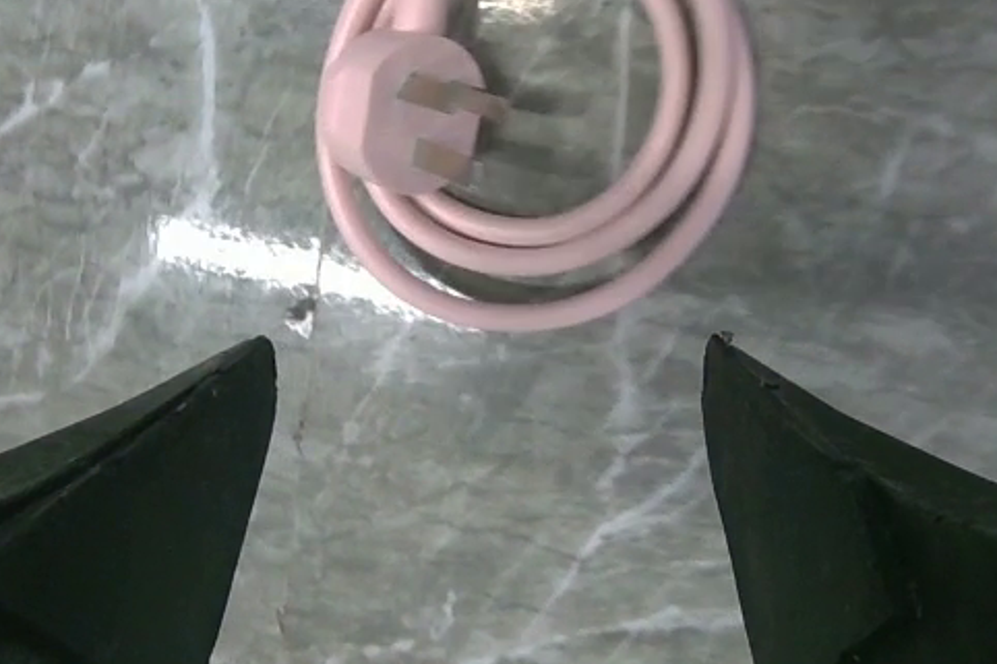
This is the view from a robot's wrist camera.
7 centimetres wide hole, the small pink plug located at (402, 104) pass or not Yes.
depth of the small pink plug located at (402, 104) About 17.6 centimetres.
